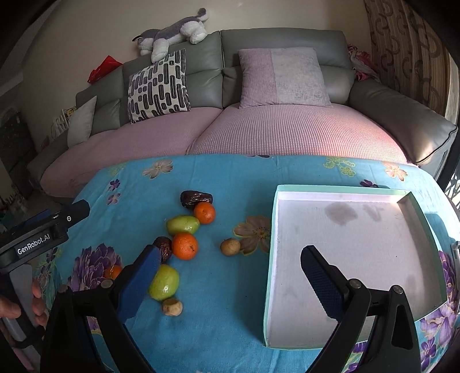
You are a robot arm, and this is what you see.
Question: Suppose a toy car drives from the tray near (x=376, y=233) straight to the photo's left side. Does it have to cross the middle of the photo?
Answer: Yes.

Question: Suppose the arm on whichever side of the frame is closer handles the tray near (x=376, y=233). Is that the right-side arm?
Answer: Yes.

